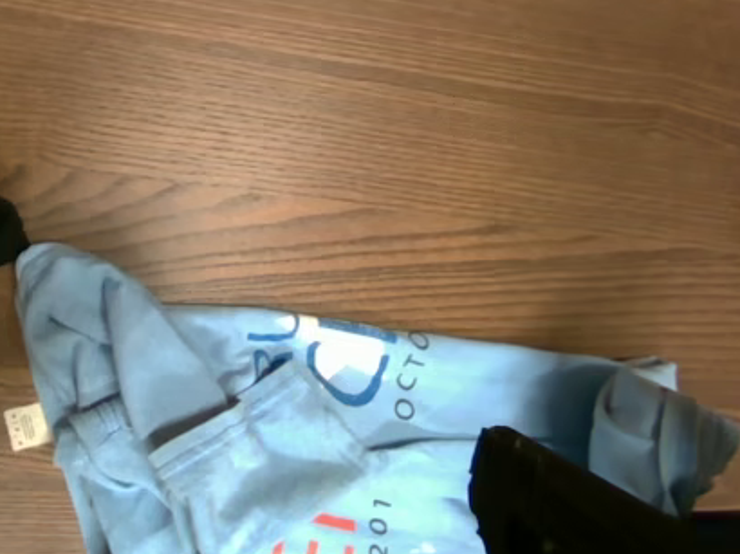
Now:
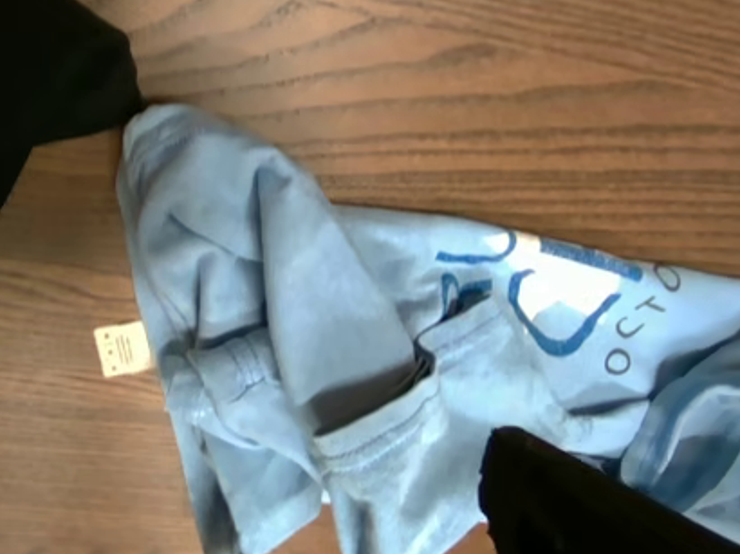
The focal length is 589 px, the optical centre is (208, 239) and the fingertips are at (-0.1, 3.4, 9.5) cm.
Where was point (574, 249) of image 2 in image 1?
[344, 324]
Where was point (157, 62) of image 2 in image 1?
[40, 220]
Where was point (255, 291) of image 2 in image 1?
[113, 367]
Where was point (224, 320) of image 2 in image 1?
[94, 390]
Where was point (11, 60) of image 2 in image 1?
out of view
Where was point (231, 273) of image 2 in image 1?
[95, 354]
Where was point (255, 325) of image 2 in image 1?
[116, 392]
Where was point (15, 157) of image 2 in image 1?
out of view
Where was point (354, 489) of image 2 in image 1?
[176, 490]
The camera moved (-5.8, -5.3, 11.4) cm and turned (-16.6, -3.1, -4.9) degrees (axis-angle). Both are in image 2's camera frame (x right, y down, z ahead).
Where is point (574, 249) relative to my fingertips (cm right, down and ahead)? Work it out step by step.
Same point in image 1: (344, 324)
Lens distortion: small
Corrected for the turn = (344, 324) rotated by (16.6, 3.1, 4.9) degrees = (377, 165)
Parallax in x = 377 - 574 = -197 px
Pixels from centre = 377 - 208 = 169 px
Depth = (focal length × move right - pixels from centre × move ahead) / parallax = (589 × (-5.8) - 169 × 11.4) / (-197) = (-3416.2 - 1926.6) / (-197) = -5342.8 / (-197) = 27.1 cm
Right of the camera ≈ 17.0 cm
Down from the camera ≈ 0.5 cm
Offset = (right, down, depth) - fingertips = (17.0, 0.5, 27.1) - (-0.1, 3.4, 9.5) = (17.1, -2.9, 17.6) cm
Would the fingertips close on that exact spot? no
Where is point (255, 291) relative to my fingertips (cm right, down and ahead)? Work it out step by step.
Same point in image 1: (113, 367)
Lens distortion: small
Corrected for the turn = (113, 367) rotated by (16.6, 3.1, 4.9) degrees = (144, 187)
Parallax in x = 144 - 255 = -111 px
Pixels from centre = 144 - 208 = -64 px
Depth = (focal length × move right - pixels from centre × move ahead) / parallax = (589 × (-5.8) - (-64) × 11.4) / (-111) = (-3416.2 - (-729.6)) / (-111) = -2686.6 / (-111) = 24.2 cm
Right of the camera = (x - centre x) × depth / focal length = (255 - 208) × 24.2 / 589 = 1.9 cm
Down from the camera = (y - centre y) × depth / focal length = (291 - 239) × 24.2 / 589 = 2.1 cm
Offset = (right, down, depth) - fingertips = (1.9, 2.1, 24.2) - (-0.1, 3.4, 9.5) = (2.0, -1.3, 14.7) cm
Would the fingertips close on that exact spot? no
